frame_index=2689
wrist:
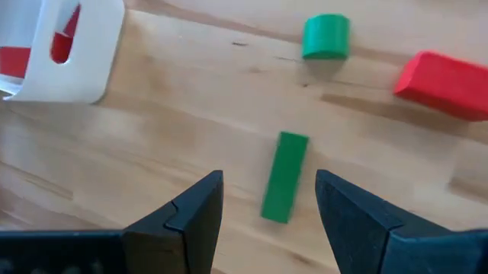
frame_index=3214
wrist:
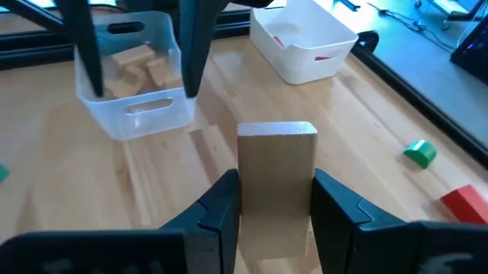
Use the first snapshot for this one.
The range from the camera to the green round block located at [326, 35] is 19.7 centimeters.
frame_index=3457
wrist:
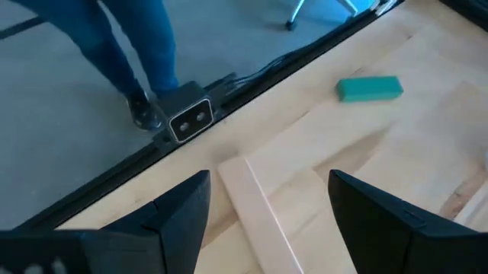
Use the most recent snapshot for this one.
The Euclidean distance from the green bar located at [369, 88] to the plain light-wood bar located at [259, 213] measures 19.3 centimeters.
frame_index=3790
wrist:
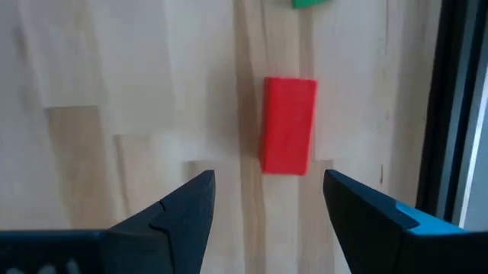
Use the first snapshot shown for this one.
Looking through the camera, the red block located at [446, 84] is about 16.8 centimeters away.
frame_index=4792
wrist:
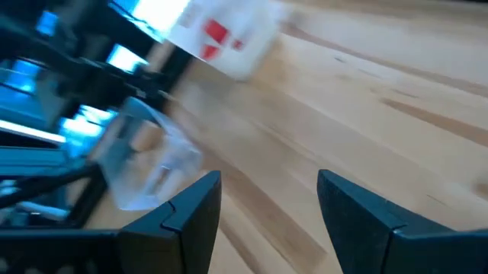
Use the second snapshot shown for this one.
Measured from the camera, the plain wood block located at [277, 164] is 9.2 centimeters away.
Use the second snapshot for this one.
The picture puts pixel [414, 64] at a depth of 227.2 centimeters.
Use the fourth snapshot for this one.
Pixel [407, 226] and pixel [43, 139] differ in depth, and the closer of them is pixel [407, 226].
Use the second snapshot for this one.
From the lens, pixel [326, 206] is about 8.0 centimeters away.
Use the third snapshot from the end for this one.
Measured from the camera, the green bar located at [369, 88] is 28.8 centimeters away.
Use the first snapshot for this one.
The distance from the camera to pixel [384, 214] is 6.6 centimeters.
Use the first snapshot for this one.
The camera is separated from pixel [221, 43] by 23.8 centimeters.
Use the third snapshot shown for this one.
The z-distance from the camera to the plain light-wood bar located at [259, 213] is 22.3 centimeters.
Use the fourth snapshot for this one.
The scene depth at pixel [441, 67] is 17.2 centimeters.
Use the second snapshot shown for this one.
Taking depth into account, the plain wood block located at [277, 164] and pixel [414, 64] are 274.4 centimeters apart.
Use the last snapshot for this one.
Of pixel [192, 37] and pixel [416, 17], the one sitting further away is pixel [192, 37].
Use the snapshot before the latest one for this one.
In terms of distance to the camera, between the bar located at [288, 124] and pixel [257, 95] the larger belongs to pixel [257, 95].
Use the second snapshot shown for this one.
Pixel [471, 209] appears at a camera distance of 31.4 centimeters.
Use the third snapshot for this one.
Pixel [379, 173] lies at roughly 25.9 centimeters from the camera.
